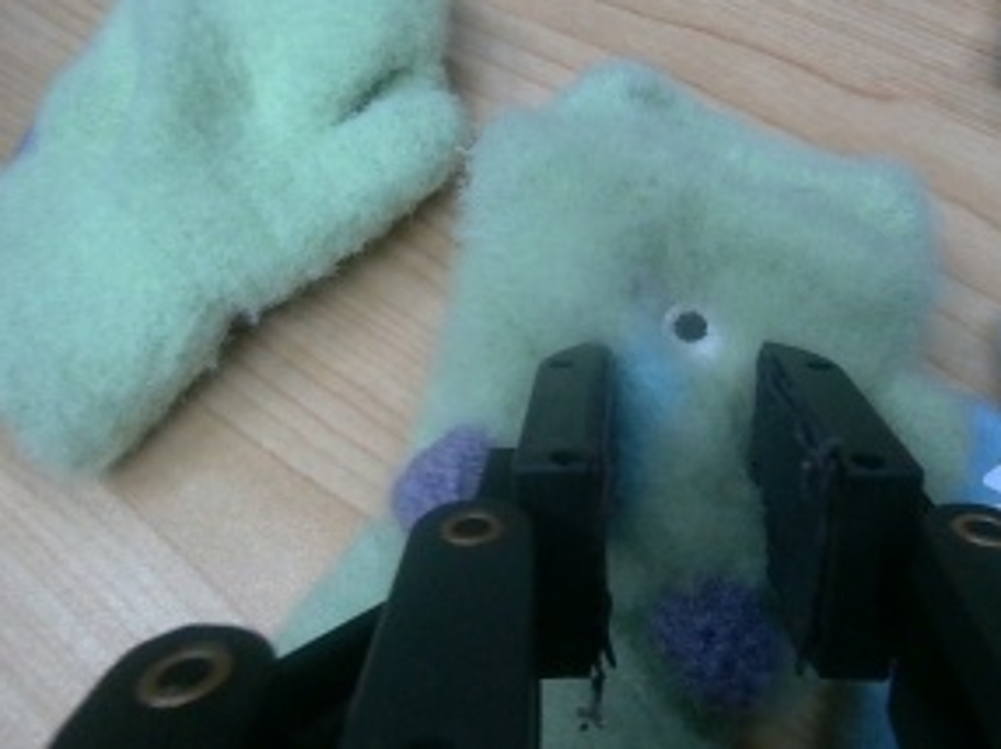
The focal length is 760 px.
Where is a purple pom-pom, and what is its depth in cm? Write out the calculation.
Position in the image: (715, 631)
Opposite edges: (689, 588), (753, 704)
Size in pixels = √((753 − 689)² + (704 − 588)²) = 132 px
True size ≈ 1.4 cm
Distance = focal length × true size / size in pixels = 760 × 1.4 / 132 = 8.1 cm
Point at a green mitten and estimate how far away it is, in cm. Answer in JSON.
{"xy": [250, 120], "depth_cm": 13.0}
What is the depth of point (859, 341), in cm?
9.3
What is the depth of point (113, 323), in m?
0.117
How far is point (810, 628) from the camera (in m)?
0.073
